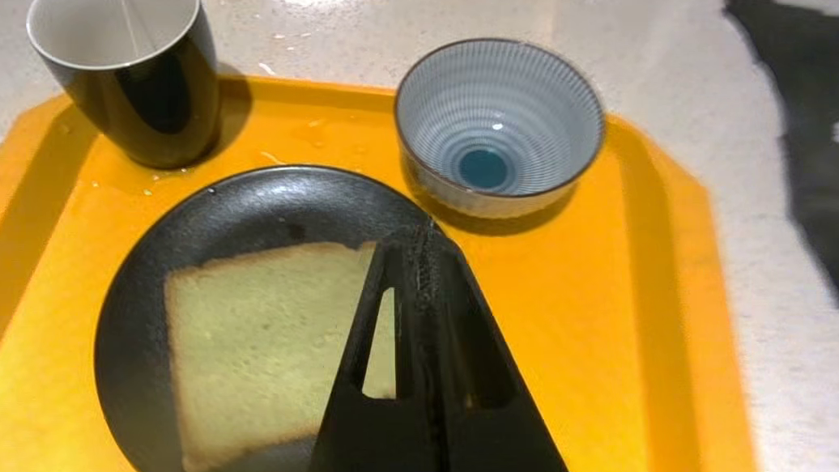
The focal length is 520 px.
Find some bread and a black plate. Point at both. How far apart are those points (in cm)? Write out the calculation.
Bread: at (249, 344), depth ≈ 25.7 cm
Black plate: at (136, 359), depth ≈ 26.5 cm
Gap across the image ≈ 6.1 cm
Depth gap = 26.5 − 25.7 = 0.8 cm
Total distance = √(gap across the image² + depth gap²) = √(6.1² + 0.8²) = 6.2 cm
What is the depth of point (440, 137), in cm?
31.6
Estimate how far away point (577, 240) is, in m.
0.311
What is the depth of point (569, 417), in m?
0.268
